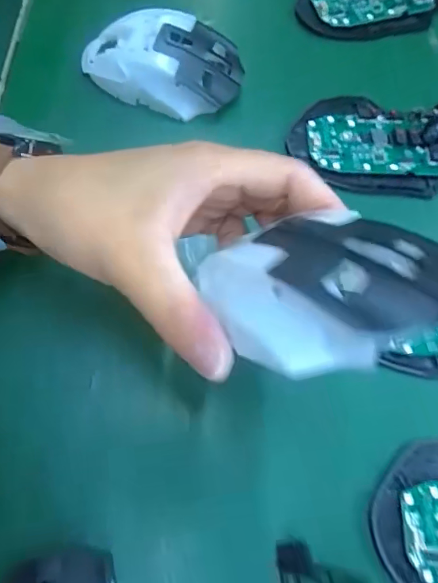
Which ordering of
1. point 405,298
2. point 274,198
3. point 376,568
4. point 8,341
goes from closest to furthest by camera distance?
point 405,298 < point 274,198 < point 376,568 < point 8,341

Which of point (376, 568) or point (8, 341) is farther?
point (8, 341)

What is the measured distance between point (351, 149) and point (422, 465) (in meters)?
0.189

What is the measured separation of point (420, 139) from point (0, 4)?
13.34 inches

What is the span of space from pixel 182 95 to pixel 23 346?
0.201 m

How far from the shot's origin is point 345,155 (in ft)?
1.030

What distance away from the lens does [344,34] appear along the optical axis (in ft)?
1.161

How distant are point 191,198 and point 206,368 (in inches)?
2.52

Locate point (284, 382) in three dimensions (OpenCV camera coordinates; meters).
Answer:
(0.036, 0.052, 0.295)

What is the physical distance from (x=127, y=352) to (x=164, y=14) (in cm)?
23.5

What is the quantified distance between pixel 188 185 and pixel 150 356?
15.6 centimetres

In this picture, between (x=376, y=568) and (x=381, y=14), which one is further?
(x=381, y=14)

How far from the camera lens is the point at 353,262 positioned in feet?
0.489

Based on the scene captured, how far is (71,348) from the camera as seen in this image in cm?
29.8

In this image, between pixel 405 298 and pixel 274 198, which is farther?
pixel 274 198

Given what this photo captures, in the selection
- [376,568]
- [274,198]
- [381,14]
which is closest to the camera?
[274,198]

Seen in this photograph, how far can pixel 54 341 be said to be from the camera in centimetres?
29.5

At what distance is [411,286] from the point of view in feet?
0.464

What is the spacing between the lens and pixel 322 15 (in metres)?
0.350

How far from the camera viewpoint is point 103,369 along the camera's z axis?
0.302 meters

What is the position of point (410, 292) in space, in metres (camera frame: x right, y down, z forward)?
(0.052, -0.001, 0.141)

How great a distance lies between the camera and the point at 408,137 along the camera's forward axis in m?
0.316

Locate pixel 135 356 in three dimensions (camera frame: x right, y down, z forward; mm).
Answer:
(-56, 41, 304)
